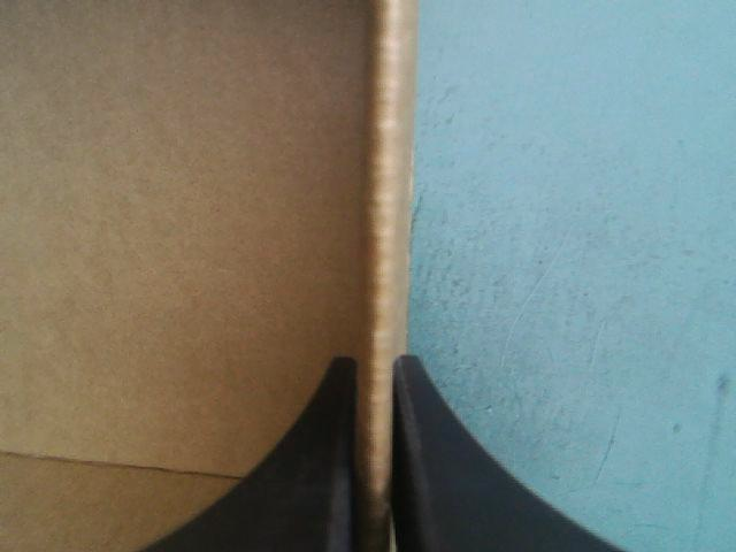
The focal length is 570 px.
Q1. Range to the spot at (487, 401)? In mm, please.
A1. It's 325 millimetres away.

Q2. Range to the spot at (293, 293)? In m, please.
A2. That's 0.168 metres.

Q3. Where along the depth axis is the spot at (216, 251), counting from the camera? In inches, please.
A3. It's 6.7 inches away.

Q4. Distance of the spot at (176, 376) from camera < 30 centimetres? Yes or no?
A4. Yes

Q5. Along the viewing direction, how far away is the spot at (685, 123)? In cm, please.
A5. Somewhere near 35.3 centimetres.

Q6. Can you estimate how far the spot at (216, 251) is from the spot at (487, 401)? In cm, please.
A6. About 21.1 centimetres apart.

